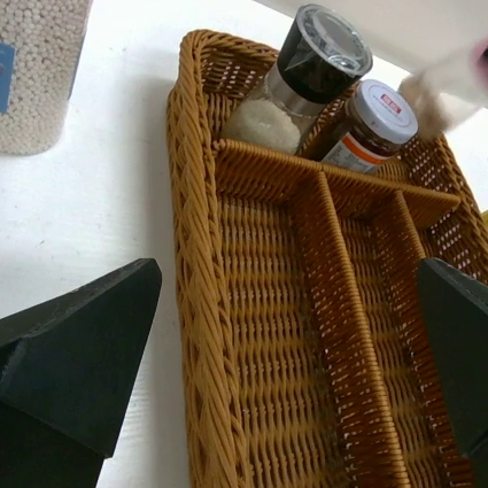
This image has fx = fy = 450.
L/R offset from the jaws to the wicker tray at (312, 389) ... 0.5 inches to the right
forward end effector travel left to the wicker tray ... 0.8 inches
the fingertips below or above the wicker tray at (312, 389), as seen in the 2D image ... above
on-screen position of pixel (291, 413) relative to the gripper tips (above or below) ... below
